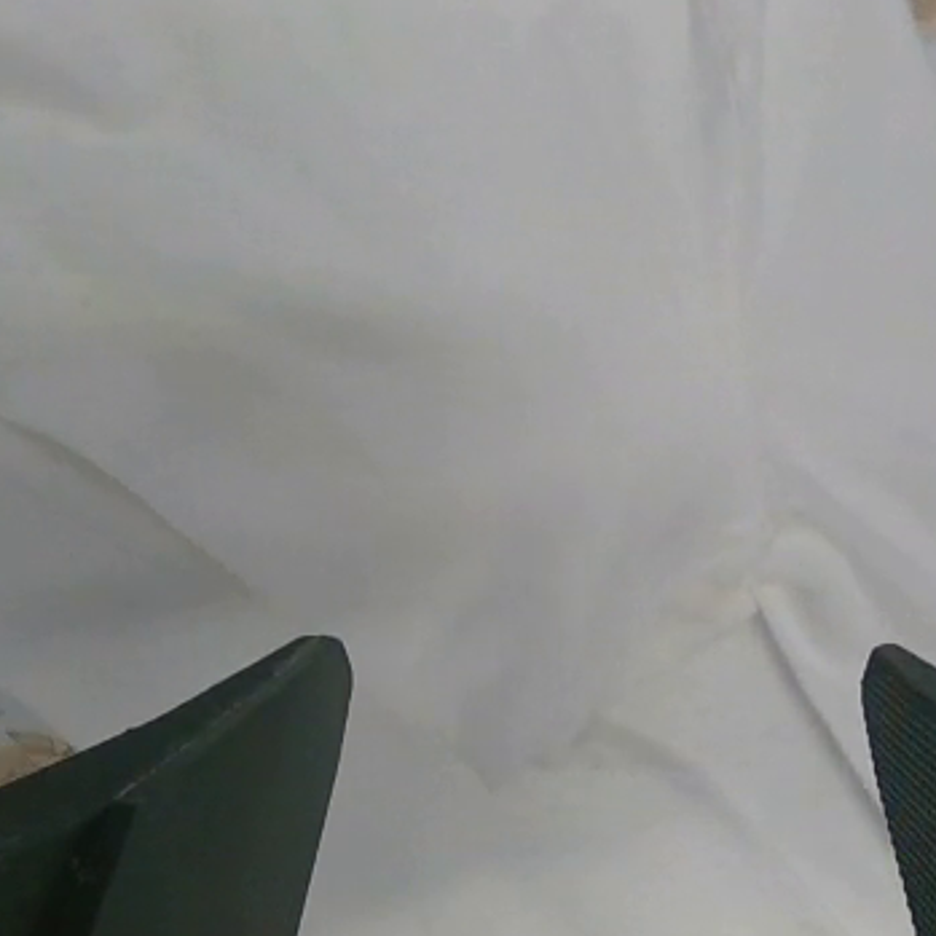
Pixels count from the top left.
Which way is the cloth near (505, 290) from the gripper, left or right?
left
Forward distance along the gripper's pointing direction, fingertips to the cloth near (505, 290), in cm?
11.6
